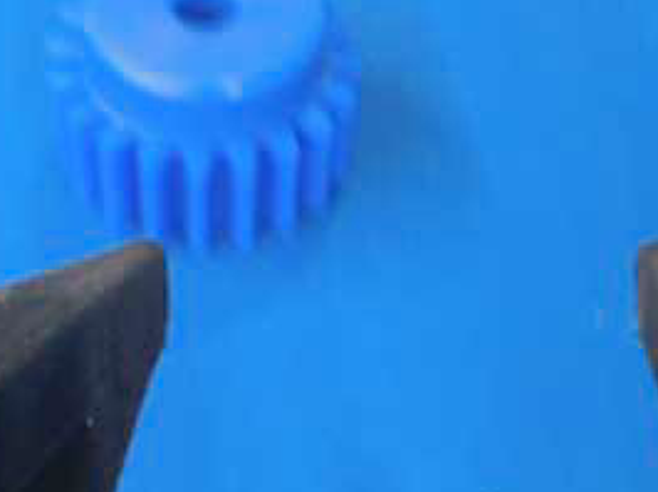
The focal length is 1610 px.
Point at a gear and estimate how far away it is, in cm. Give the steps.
Pixel: (201, 65)
Endpoints: (55, 89), (357, 89)
Apparent span = 357 - 55 = 302 px
Actual span ≈ 6.0 cm
Distance = focal length · actual span / apparent span = 1610 · 6.0 / 302 = 32.0 cm
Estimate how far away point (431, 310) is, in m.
0.33
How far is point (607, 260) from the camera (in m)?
0.34
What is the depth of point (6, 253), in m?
0.33
